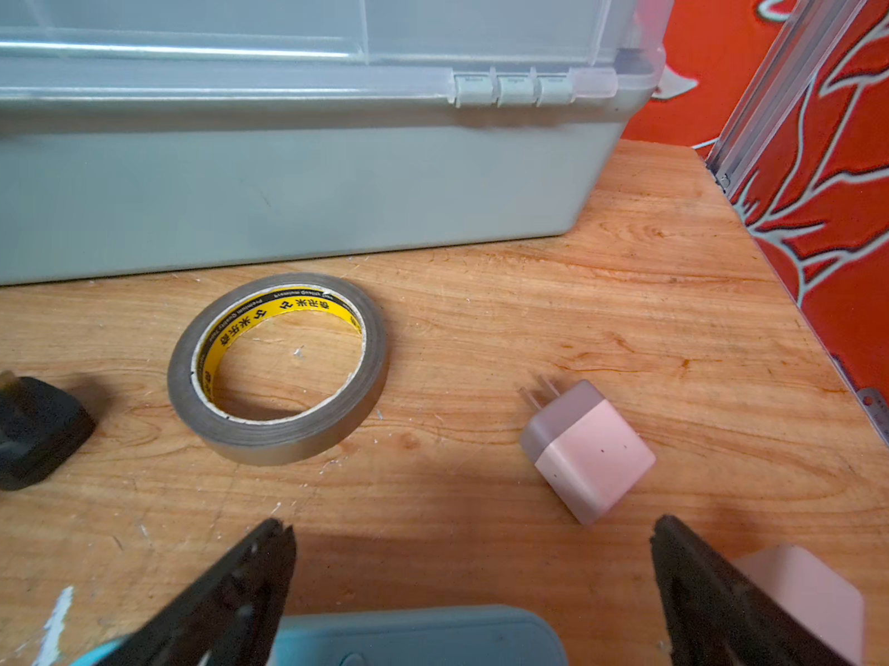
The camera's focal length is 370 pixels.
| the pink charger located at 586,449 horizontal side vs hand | Right |
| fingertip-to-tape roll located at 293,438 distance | 9.8 cm |
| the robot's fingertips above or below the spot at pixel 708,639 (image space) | Above |
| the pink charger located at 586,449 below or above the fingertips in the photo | Above |
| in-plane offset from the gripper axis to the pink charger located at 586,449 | Right 4.9 cm and down 2.9 cm |
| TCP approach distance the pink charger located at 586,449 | 6.0 cm |
